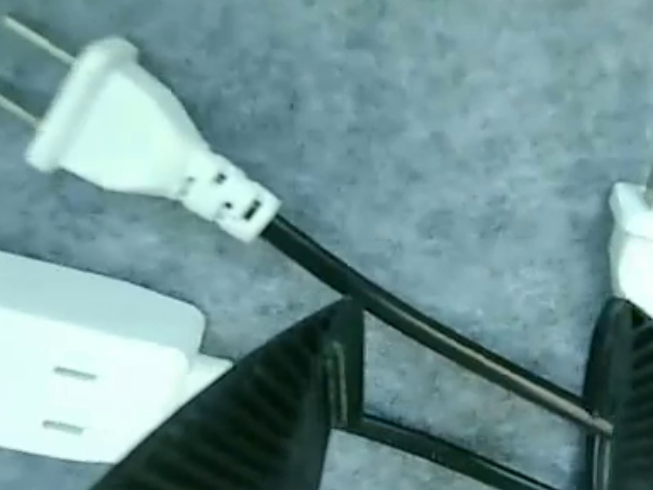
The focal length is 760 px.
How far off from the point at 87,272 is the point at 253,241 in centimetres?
3.2

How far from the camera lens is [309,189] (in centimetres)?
14.2

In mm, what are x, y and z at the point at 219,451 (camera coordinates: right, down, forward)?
(-13, 25, 97)

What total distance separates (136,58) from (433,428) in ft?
0.320

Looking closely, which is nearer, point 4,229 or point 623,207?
point 623,207

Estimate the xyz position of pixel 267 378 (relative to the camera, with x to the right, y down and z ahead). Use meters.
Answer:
(-0.008, 0.018, 0.108)

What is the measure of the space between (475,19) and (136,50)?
5.8 centimetres

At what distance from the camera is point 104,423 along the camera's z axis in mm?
145

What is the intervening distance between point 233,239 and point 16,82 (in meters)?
0.046

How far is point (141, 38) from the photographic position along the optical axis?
0.132m

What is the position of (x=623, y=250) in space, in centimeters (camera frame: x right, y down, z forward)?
(5.2, 0.1, 12.9)

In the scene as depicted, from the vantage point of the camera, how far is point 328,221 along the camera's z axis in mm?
144

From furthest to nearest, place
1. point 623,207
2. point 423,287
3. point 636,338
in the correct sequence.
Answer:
point 423,287
point 623,207
point 636,338

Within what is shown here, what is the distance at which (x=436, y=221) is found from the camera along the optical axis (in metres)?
0.142

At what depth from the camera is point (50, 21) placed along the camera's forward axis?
0.435ft

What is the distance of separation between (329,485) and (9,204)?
0.090 metres

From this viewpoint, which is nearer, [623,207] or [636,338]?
[636,338]

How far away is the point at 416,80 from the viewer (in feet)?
0.429

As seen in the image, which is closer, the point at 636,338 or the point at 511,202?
the point at 636,338

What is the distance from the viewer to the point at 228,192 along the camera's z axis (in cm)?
13.2

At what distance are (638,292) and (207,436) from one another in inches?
3.12

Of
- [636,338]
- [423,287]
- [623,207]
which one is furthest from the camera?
[423,287]

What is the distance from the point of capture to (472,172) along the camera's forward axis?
137 millimetres
